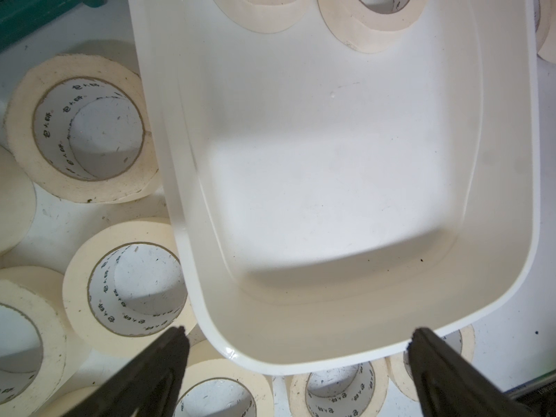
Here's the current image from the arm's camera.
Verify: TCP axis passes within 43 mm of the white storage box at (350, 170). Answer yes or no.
no
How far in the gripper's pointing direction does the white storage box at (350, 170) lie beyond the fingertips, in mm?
Something like 202 mm.
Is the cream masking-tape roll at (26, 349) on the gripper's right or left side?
Left, no doubt.
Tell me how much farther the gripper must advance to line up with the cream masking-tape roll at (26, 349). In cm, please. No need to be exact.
Roughly 8 cm ahead of the tips.
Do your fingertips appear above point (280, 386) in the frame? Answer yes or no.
Yes.
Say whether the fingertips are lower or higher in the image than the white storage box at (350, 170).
In the image, the fingertips appear lower than the white storage box at (350, 170).
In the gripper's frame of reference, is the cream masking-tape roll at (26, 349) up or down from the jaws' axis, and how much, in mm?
Shift 124 mm down.
